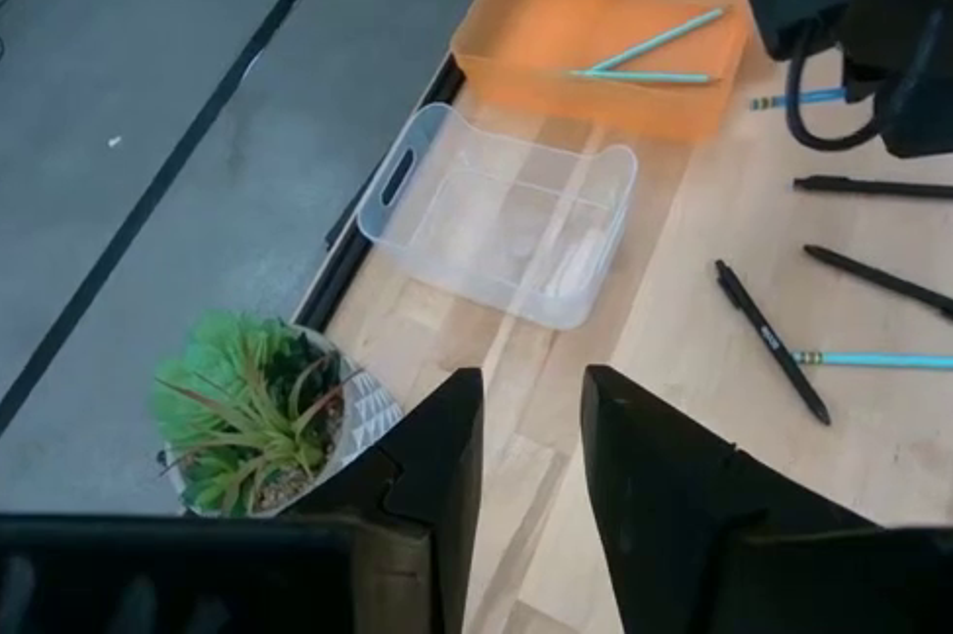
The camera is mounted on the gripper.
[INFO] required lateral move for the black pen at column 726, row 278: Right.
[INFO] the black pen at column 726, row 278 distance along gripper axis: 37 cm.
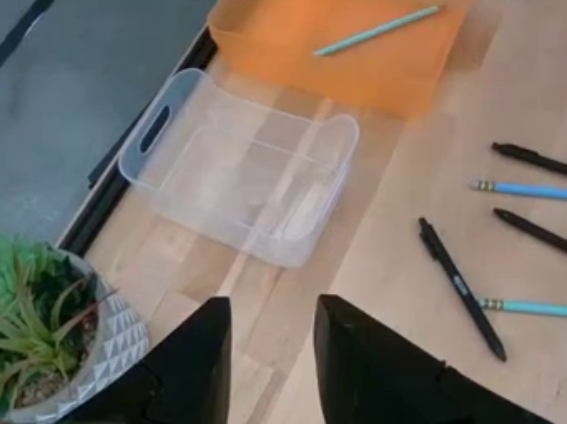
[INFO] required lateral move for the black pen at column 429, row 238: Right.
[INFO] the pale teal pencil at column 493, row 305 distance along gripper axis: 32 cm.
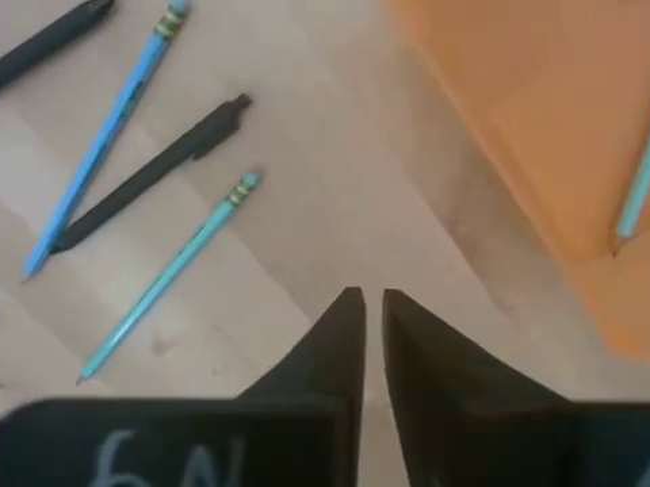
[INFO] required lateral move for the black pen at column 217, row 127: Left.
[INFO] the black pen at column 217, row 127 distance along gripper axis: 12 cm.
